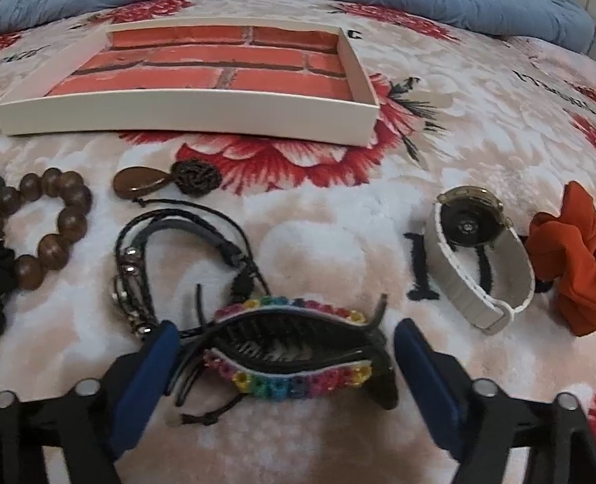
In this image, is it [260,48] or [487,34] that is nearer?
[260,48]

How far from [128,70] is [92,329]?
0.954ft

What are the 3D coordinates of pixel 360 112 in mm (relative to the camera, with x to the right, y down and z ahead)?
(41, -85, 199)

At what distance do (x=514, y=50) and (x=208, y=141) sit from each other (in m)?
0.896

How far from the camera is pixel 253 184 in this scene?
18.9cm

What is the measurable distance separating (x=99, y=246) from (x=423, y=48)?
49.6cm

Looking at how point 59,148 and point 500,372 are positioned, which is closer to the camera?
point 500,372

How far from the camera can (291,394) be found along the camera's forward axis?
10.2cm

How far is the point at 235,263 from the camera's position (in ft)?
0.482

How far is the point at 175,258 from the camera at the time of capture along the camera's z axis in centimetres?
15.0

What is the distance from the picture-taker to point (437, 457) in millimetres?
95

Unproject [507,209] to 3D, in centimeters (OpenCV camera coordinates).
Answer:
(15.5, -2.2, 20.2)

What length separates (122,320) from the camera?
4.93 inches

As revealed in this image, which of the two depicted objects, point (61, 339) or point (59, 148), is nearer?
point (61, 339)

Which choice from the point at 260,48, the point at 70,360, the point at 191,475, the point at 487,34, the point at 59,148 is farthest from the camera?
the point at 487,34

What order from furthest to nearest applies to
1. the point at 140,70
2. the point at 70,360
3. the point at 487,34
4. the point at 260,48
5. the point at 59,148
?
the point at 487,34
the point at 260,48
the point at 140,70
the point at 59,148
the point at 70,360

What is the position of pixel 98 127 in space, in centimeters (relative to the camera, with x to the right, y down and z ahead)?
(-15.2, -8.7, 20.3)

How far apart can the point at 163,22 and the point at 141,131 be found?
24.0 cm

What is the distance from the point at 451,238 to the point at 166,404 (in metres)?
0.168

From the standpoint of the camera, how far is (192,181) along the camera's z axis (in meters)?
0.168

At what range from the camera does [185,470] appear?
0.085 metres

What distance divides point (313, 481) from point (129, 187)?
176 millimetres

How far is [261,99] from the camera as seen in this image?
192mm
